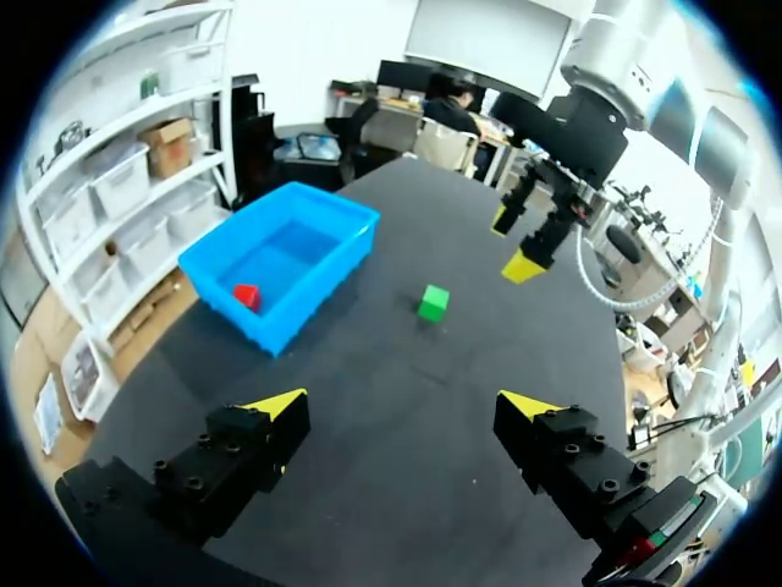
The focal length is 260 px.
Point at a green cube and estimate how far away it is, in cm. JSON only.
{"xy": [434, 302], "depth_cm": 31.6}
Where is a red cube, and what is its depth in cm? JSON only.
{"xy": [247, 295], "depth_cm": 25.4}
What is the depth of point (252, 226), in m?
0.32
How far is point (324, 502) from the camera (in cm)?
16.8
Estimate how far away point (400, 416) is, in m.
0.24
